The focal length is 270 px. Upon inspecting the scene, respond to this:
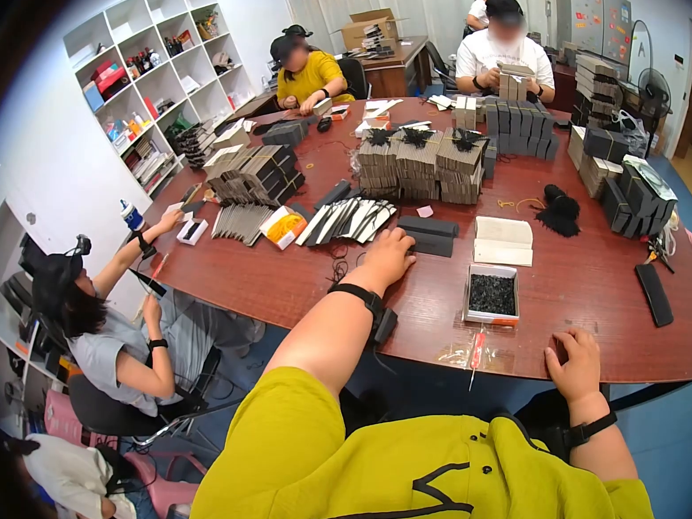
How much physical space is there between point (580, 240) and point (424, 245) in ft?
1.327

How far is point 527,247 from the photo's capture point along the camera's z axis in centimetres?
48.3

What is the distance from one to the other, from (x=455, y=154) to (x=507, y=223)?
0.195 meters

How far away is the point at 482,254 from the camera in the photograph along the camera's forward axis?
519 millimetres

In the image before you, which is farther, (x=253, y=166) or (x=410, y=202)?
(x=253, y=166)

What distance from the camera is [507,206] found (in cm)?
59.4

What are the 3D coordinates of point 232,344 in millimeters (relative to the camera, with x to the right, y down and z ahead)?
(-531, 382, 1145)

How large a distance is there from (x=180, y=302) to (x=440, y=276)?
96.2 centimetres

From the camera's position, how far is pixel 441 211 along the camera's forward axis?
64.1cm

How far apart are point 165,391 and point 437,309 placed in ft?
2.518

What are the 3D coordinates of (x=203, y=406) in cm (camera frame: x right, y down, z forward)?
(-55.9, 54.3, 82.7)

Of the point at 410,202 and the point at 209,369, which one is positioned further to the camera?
the point at 209,369

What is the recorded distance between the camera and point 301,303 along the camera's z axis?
580 millimetres

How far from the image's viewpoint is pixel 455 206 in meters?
0.640

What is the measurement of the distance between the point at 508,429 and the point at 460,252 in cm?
40.2

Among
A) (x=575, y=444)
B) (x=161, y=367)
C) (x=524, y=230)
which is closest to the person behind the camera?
(x=575, y=444)

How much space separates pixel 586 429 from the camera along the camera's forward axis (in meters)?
0.232

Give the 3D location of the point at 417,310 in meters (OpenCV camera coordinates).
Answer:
(0.134, 0.096, 0.498)

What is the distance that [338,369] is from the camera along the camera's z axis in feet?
1.179

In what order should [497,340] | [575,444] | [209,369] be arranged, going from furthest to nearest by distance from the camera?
[209,369], [497,340], [575,444]

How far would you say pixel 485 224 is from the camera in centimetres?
54.3

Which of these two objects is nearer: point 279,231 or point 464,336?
point 464,336

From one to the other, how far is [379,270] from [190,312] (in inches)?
33.20
